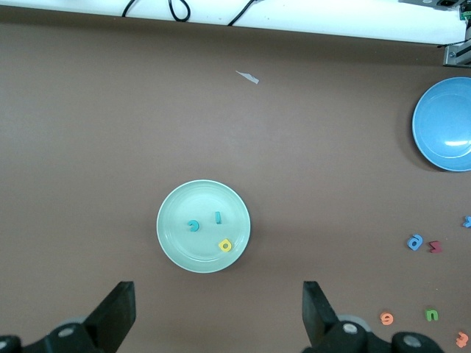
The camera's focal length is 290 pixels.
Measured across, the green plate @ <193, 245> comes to 8 inches.
